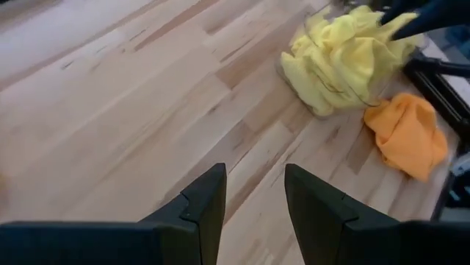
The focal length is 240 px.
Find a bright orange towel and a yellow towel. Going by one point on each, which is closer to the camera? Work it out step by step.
Bright orange towel: at (410, 139), depth ≈ 45.9 cm
Yellow towel: at (333, 67), depth ≈ 36.9 cm
Depths: 36.9 < 45.9
Closer to the camera: yellow towel
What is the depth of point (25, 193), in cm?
26.4
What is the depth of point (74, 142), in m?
0.293
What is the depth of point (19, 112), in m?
0.281
